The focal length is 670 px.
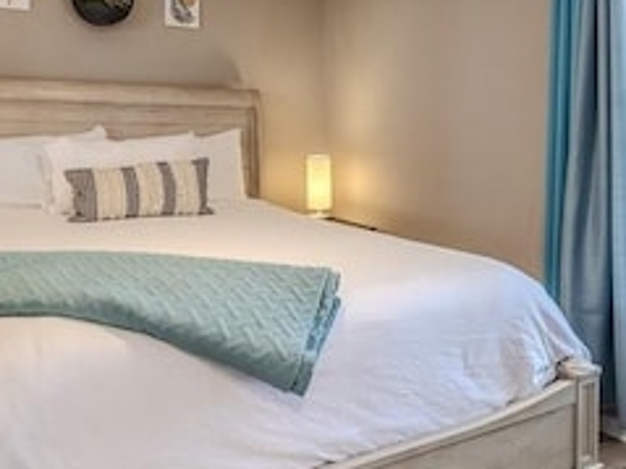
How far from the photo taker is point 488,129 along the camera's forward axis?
333 centimetres

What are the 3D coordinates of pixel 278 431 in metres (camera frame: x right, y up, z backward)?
(-0.08, -0.44, -1.68)

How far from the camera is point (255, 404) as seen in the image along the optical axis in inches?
64.5

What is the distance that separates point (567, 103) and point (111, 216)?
2.04m

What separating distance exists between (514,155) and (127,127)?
2.07 meters

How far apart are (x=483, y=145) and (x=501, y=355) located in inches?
61.3

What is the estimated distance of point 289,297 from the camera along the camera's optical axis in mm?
1763

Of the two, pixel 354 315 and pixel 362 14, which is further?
pixel 362 14

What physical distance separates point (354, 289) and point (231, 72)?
2576 millimetres

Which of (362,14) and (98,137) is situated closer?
(98,137)

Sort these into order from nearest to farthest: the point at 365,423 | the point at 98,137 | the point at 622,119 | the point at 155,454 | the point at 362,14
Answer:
the point at 155,454 < the point at 365,423 < the point at 622,119 < the point at 98,137 < the point at 362,14

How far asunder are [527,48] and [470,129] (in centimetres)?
54

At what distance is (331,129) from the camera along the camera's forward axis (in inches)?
177

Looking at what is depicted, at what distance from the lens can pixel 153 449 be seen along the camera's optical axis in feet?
5.02

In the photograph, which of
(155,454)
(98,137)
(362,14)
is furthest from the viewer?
(362,14)

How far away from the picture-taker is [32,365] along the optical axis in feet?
4.72

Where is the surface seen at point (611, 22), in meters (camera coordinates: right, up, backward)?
(1.16, 0.83, -2.51)

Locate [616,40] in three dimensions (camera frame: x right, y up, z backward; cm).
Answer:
(117, 76, -251)

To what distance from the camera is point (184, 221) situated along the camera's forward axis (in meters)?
3.04

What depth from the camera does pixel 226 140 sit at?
12.2 feet

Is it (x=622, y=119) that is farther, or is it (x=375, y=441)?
(x=622, y=119)

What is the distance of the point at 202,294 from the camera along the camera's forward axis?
172cm

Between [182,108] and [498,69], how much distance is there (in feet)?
5.86
